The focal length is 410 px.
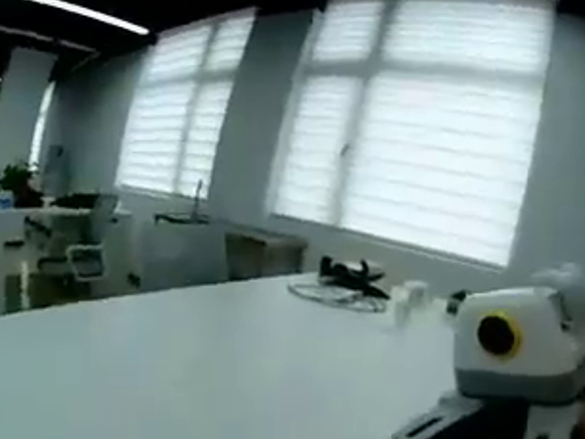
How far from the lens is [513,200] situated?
2.012 meters

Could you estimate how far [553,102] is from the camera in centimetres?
188.4

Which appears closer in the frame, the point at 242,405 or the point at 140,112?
the point at 242,405

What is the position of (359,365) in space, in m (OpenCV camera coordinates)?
(0.143, 0.324, 0.856)

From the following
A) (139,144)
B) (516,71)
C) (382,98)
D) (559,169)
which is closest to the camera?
(559,169)

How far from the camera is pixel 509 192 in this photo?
6.661 feet

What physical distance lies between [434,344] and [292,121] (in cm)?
224.2

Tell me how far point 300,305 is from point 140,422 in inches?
32.05

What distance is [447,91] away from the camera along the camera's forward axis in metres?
2.295

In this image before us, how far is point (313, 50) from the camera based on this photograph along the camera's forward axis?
9.659 feet

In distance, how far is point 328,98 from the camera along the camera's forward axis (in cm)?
281.7

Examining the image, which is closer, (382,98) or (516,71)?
(516,71)

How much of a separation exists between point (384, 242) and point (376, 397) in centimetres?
178.7

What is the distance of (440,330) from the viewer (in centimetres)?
122.6

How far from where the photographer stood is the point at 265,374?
75.0 cm

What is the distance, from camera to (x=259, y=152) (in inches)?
122.95

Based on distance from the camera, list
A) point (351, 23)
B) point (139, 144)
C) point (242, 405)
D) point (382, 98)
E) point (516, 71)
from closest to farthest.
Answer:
1. point (242, 405)
2. point (516, 71)
3. point (382, 98)
4. point (351, 23)
5. point (139, 144)

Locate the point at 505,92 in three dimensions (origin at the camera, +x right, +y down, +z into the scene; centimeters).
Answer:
(117.6, -79.9, 207.5)

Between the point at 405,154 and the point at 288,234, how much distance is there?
0.980 meters

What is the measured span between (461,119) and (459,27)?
0.663 metres

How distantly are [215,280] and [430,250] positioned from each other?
1247 millimetres

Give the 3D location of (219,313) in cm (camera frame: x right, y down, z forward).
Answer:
(-20.9, 24.8, 109.7)

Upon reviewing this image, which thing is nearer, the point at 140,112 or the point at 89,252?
the point at 89,252
